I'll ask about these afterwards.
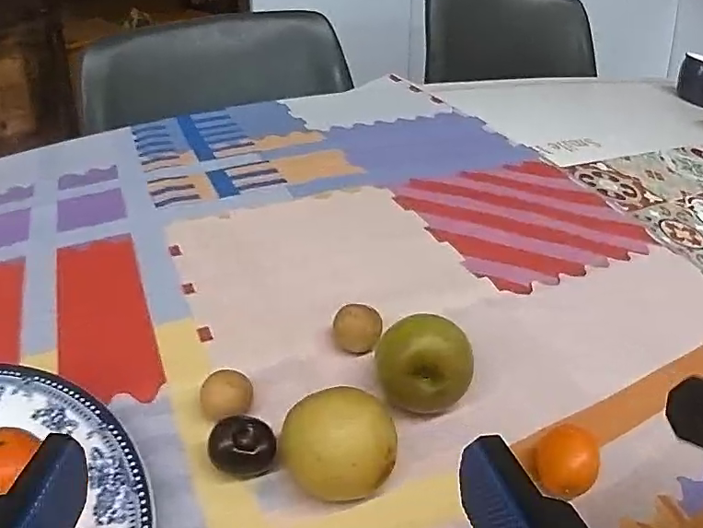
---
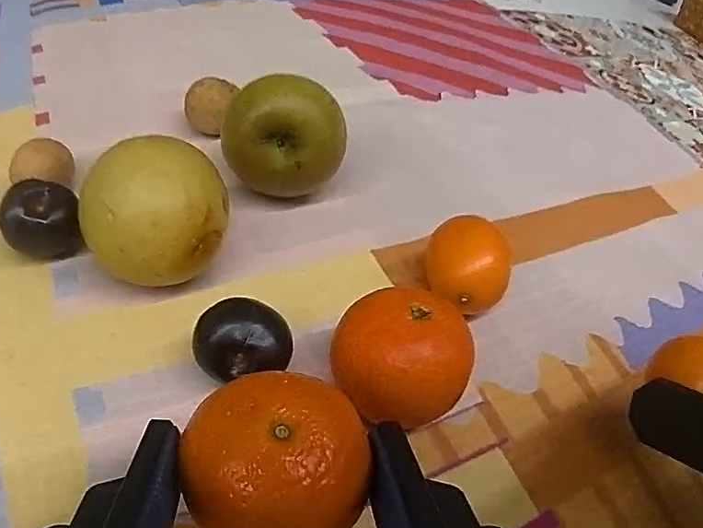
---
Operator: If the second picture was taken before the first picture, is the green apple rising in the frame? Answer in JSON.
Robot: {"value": "no"}
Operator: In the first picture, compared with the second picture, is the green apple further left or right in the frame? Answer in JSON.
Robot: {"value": "right"}
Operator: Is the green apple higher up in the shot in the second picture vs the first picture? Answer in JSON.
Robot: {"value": "yes"}
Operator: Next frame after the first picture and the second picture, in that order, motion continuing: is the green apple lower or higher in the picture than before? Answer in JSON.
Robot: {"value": "higher"}
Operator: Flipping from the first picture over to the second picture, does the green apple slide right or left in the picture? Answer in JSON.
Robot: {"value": "left"}
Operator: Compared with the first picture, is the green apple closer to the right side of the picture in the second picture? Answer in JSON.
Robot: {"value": "no"}
